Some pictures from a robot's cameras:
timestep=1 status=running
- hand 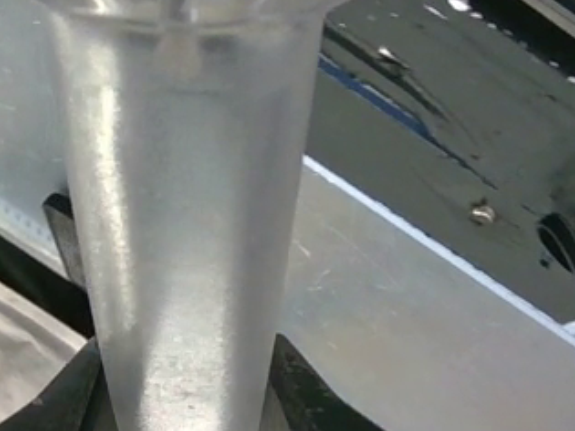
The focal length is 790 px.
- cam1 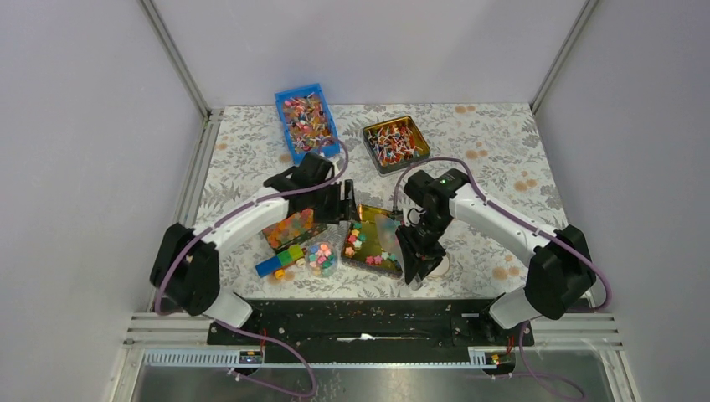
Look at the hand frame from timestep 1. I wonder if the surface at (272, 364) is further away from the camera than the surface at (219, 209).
Yes.
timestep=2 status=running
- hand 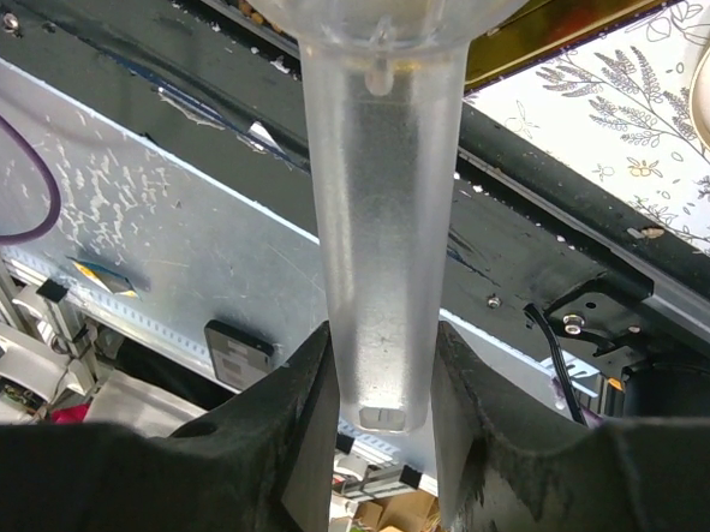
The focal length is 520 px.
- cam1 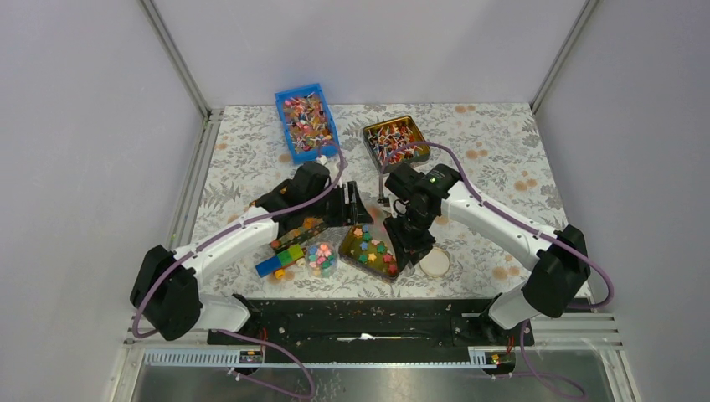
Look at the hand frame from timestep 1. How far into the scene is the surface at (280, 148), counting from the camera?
Approx. 3.3 in.
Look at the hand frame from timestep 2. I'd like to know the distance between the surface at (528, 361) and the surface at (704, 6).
Approx. 10.9 in.
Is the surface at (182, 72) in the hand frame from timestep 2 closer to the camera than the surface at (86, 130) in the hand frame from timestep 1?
No.
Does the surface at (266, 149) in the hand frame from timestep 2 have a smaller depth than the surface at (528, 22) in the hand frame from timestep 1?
No.
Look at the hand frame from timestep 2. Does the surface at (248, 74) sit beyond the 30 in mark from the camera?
No.
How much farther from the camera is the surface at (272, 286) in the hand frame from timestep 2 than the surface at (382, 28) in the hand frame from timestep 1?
7.7 in.
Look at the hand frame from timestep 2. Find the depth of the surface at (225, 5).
Approx. 11.0 in.
